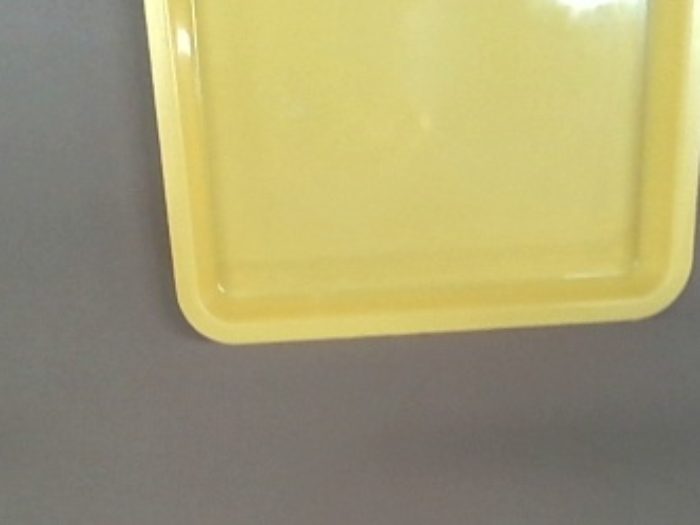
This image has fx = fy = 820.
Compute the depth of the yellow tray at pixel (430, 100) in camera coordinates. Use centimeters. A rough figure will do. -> roughly 54 centimeters
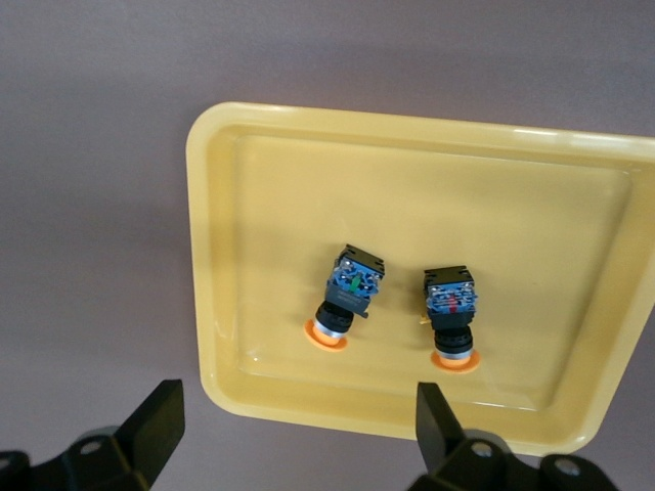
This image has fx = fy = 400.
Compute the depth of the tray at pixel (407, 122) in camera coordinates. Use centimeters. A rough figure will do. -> roughly 25 centimeters
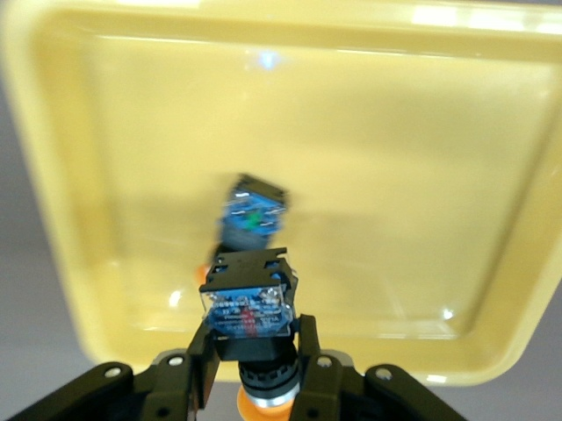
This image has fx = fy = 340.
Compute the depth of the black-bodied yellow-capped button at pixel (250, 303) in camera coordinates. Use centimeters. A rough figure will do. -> roughly 14 centimeters
